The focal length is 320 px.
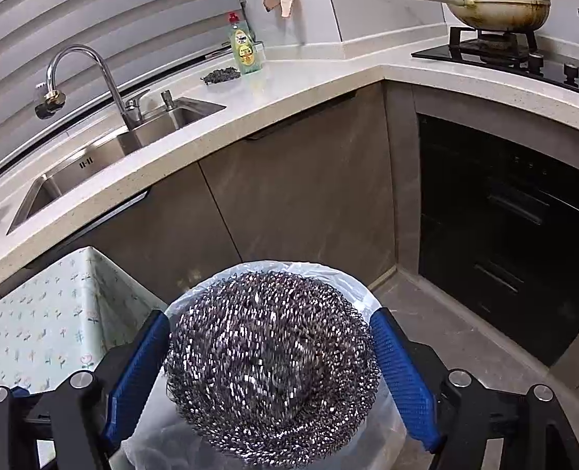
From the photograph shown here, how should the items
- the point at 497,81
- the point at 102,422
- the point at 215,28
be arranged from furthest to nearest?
the point at 215,28 → the point at 497,81 → the point at 102,422

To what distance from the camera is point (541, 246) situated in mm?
572

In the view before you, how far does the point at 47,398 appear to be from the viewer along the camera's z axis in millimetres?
59

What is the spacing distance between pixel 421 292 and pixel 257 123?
2.799 ft

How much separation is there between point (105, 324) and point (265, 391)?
1.142 ft

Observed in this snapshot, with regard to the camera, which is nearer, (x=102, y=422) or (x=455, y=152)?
(x=102, y=422)

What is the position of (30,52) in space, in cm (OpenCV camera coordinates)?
(-84.0, -60.8, 65.8)

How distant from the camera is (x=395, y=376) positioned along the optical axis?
0.288ft

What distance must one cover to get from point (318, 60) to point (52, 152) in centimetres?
91.3

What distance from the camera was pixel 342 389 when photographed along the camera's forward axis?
0.099 m

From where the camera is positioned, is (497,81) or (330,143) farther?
(330,143)

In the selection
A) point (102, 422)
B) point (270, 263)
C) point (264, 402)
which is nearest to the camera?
point (102, 422)

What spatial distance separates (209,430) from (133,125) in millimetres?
978

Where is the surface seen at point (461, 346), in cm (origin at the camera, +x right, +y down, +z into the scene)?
(56.5, 36.0, 89.5)

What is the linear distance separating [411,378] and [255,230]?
2.162 ft

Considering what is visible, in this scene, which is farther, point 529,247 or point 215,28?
point 215,28

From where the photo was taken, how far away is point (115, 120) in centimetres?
91.0

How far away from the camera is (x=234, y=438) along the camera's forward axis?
0.090 metres

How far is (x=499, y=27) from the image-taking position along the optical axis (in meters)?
0.533

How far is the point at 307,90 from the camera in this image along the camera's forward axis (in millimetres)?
620

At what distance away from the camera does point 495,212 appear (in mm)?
658

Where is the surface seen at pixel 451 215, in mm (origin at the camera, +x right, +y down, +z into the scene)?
(447, -52, 801)

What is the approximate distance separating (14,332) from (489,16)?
1143 mm
